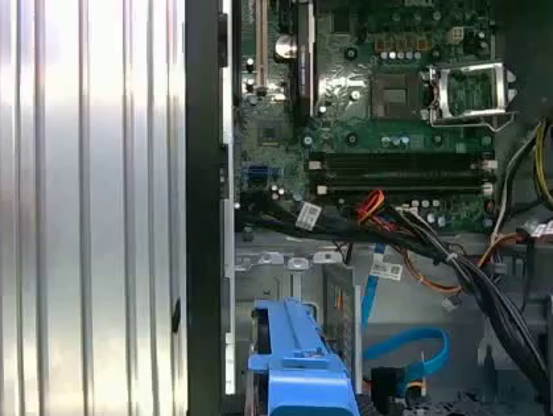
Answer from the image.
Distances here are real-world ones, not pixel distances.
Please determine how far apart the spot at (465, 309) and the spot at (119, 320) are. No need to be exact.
31 cm

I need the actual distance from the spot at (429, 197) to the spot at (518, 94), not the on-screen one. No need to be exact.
11 cm

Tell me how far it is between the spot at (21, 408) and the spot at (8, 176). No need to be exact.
21 cm

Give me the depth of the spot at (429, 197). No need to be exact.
45 cm

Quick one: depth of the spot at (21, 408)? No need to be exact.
46 cm

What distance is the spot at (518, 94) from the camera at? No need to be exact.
44 cm

